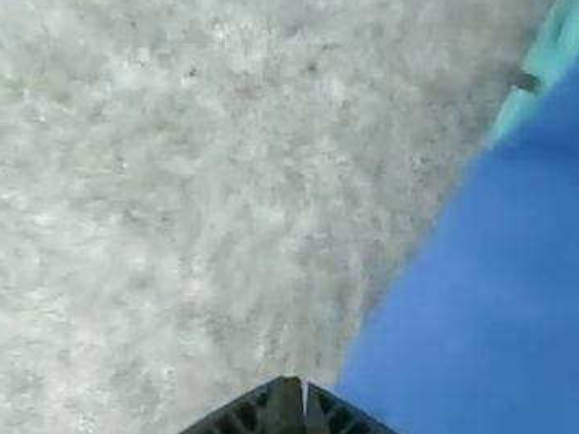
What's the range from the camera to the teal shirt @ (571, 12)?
The camera is 0.187 meters from the teal shirt @ (571, 12).
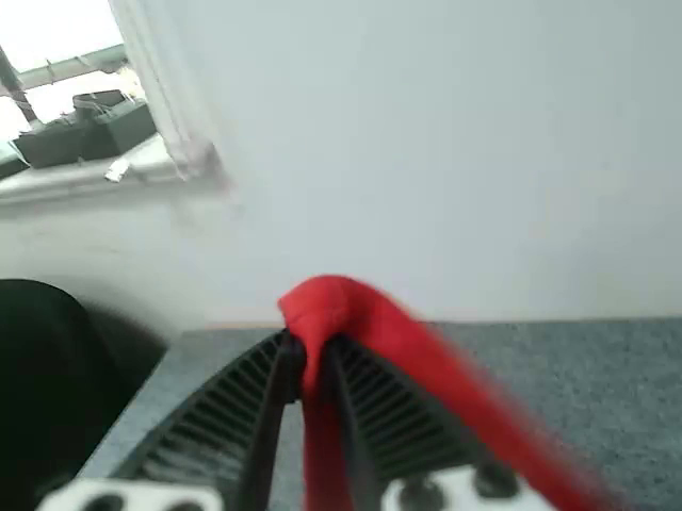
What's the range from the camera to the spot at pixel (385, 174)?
The camera is 0.503 meters from the spot at pixel (385, 174).
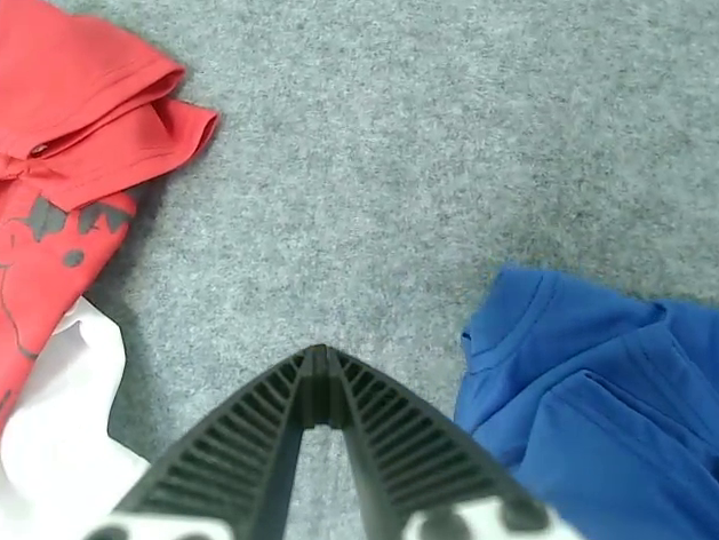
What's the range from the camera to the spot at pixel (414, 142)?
The camera is 0.292 meters from the spot at pixel (414, 142).
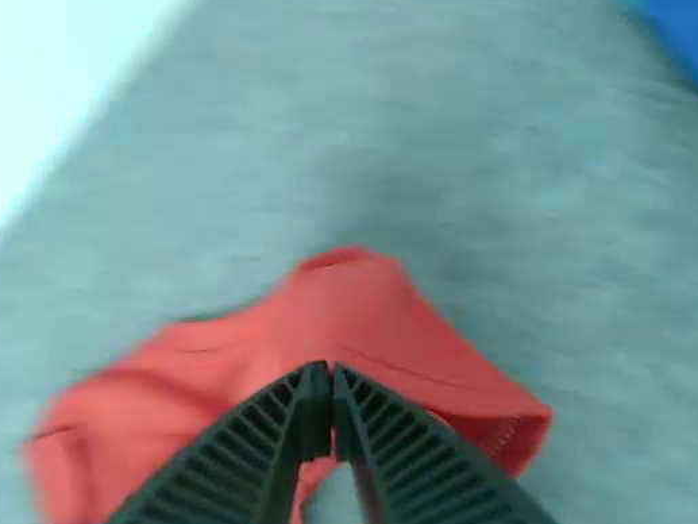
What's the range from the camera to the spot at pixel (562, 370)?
The camera is 0.312 meters from the spot at pixel (562, 370).
